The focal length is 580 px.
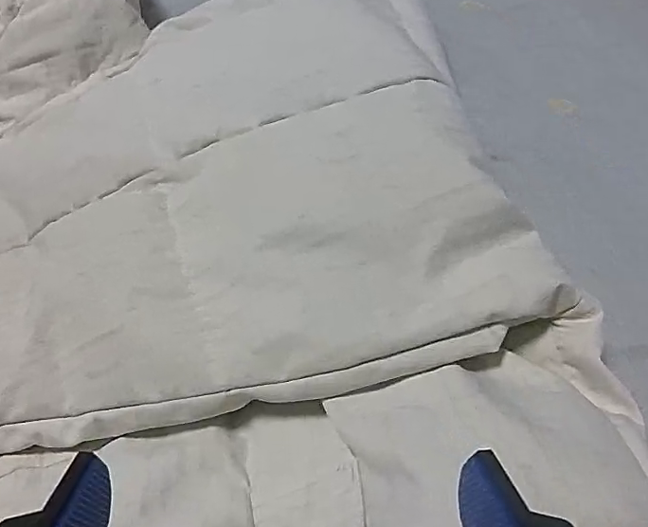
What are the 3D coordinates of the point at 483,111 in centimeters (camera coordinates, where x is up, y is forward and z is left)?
(7.6, 27.8, -8.0)

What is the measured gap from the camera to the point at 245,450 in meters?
0.174

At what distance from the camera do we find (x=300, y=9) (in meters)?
0.274

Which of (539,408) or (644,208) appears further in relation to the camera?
(644,208)

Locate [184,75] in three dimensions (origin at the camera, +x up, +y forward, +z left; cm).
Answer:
(9.0, 26.2, 6.5)

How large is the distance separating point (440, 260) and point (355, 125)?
6.2 centimetres

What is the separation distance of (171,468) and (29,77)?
10.99 inches

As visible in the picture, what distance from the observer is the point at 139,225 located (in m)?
0.216

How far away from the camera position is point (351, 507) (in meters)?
0.148

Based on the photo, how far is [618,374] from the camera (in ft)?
0.606

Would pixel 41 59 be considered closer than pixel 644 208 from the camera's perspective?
No

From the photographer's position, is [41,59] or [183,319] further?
[41,59]

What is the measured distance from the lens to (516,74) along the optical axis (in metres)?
0.291

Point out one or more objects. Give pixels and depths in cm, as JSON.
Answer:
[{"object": "cream puffer jacket", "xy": [140, 229], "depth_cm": 21.4}]

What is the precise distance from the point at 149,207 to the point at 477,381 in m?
0.138

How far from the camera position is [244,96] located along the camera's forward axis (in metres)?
0.239

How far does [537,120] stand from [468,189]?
103 mm

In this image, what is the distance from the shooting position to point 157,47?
29.6cm
